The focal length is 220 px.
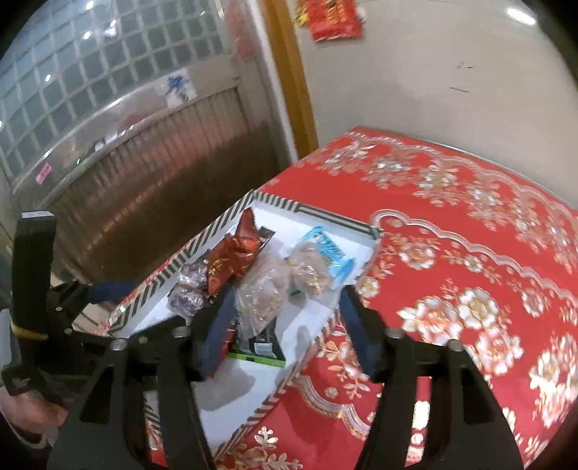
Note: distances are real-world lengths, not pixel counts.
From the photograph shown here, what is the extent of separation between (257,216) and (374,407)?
322 mm

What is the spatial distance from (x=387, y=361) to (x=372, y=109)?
65.3 cm

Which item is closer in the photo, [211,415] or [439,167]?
[211,415]

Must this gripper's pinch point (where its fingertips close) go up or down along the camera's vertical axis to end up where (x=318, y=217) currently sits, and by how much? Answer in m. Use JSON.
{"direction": "up", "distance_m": 0.062}

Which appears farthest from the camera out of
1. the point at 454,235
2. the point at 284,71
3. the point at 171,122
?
the point at 284,71

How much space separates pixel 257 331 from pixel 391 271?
0.170 metres

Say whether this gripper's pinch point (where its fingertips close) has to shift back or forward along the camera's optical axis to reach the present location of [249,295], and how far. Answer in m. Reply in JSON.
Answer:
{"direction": "forward", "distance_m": 0.069}

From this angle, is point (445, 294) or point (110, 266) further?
point (110, 266)

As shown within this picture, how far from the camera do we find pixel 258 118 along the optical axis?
1.962 feet

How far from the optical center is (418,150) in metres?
0.431

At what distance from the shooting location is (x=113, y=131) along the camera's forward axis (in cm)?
32.7

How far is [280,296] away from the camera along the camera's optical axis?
19.7 centimetres

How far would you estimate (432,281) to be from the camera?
0.721ft

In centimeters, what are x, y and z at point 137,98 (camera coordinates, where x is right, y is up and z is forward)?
(-32.6, 30.1, 33.3)

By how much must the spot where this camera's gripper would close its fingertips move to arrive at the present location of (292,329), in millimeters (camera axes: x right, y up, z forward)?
(6, -63, 93)

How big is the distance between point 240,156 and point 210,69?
27.5 centimetres

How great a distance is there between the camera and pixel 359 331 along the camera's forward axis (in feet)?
0.277

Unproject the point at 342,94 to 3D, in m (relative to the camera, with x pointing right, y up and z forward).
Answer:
(0.170, 0.428, 0.558)

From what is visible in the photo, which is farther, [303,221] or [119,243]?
[119,243]

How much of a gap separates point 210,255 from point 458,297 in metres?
0.317

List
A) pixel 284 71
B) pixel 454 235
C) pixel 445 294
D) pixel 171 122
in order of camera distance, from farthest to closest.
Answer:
pixel 284 71 → pixel 171 122 → pixel 454 235 → pixel 445 294

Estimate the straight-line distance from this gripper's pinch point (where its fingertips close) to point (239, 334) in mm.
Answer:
102

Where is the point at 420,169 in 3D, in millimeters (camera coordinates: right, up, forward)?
(272, 135, 377)

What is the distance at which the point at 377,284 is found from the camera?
0.782 ft

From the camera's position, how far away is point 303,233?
0.319 meters

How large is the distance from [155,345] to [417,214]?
349 millimetres

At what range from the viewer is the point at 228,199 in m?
0.643
